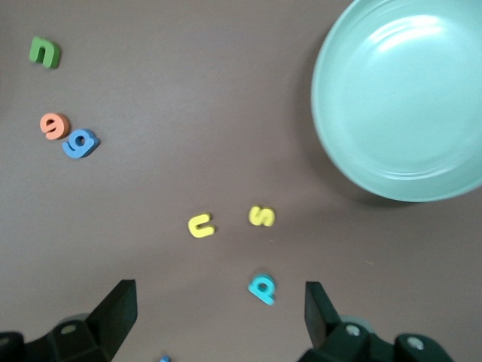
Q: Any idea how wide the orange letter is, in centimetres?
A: 3.0 cm
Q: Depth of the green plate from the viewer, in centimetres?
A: 27.3 cm
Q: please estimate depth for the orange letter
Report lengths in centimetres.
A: 29.8 cm
